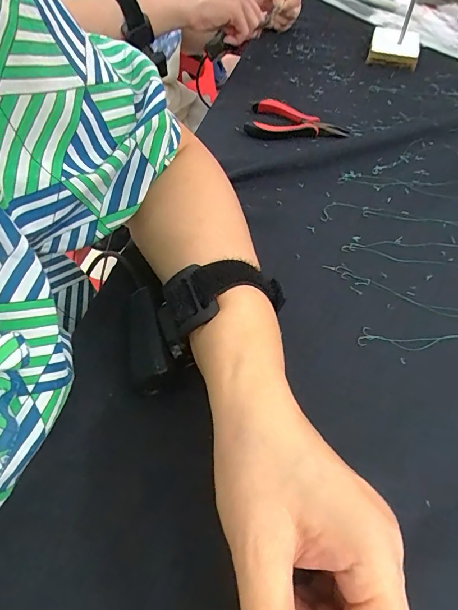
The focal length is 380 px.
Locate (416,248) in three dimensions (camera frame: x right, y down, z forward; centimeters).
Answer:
(16.9, -5.1, 34.5)

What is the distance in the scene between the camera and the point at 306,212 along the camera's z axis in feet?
1.215

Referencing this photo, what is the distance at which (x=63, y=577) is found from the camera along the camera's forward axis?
0.204 metres

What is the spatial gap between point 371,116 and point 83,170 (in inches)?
15.38

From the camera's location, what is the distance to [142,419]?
0.250 metres

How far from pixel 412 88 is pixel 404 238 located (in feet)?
0.971

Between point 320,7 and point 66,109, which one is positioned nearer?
point 66,109

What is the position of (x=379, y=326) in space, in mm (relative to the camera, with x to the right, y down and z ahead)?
(116, 17, 294)

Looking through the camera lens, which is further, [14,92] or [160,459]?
[160,459]

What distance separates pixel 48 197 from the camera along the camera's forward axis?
0.210 metres

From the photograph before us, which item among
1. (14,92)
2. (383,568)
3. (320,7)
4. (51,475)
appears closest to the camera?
(383,568)

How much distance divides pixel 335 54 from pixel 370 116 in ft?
0.594

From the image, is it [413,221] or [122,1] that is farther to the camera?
[122,1]

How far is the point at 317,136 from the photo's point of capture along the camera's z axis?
1.462 ft

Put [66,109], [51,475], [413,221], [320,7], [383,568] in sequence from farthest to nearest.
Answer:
1. [320,7]
2. [413,221]
3. [51,475]
4. [66,109]
5. [383,568]

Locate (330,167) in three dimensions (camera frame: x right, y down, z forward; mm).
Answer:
(108, -147, 410)

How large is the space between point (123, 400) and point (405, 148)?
39.2 centimetres

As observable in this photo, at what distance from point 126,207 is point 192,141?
9.0cm

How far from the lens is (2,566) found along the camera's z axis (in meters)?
0.200

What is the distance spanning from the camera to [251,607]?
5.41 inches

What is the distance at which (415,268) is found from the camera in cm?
33.3

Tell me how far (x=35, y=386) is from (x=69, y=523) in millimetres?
85

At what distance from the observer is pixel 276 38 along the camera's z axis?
1.996 feet
